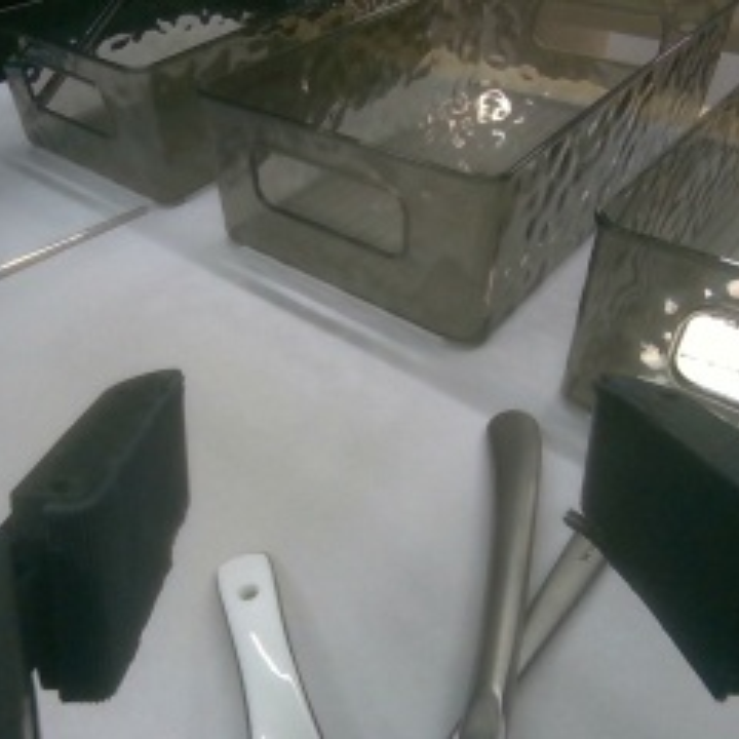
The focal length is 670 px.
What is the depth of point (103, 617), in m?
0.068
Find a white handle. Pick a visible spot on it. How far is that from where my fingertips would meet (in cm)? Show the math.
Where the fingertips would meet: at (378, 408), depth ~ 11.2 cm
White handle: at (278, 709), depth ~ 17.6 cm
Forward = object depth - fingertip depth = 17.6 - 11.2 = 6.4 cm
Right of the fingertips ~ -2.1 cm
Down from the fingertips ~ 8.3 cm
Distance = sqrt(forward**2 + right**2 + down**2) = sqrt(6.4**2 + (-2.1)**2 + 8.3**2) = 10.7 cm
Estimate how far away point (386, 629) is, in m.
0.192
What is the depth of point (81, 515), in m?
0.065
